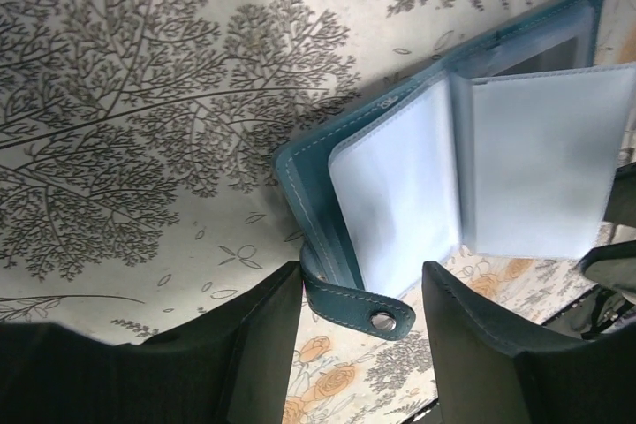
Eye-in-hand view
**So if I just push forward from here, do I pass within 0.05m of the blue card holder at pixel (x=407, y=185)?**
yes

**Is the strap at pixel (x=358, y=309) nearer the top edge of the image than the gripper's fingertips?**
no

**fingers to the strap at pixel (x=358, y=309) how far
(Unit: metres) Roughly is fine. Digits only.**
0.02

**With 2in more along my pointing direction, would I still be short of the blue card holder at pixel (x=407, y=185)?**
no

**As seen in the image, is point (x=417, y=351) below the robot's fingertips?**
yes

